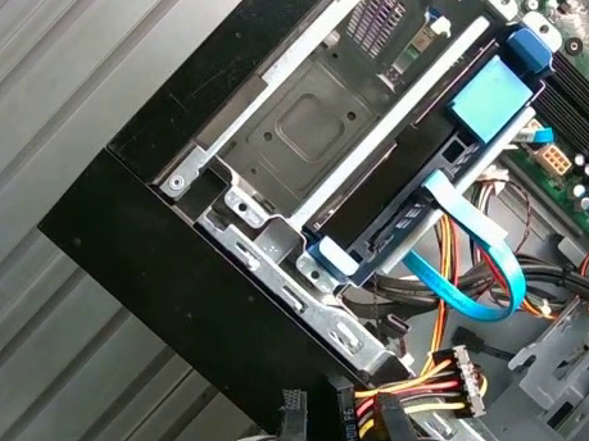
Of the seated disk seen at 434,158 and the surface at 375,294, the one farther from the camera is the surface at 375,294.
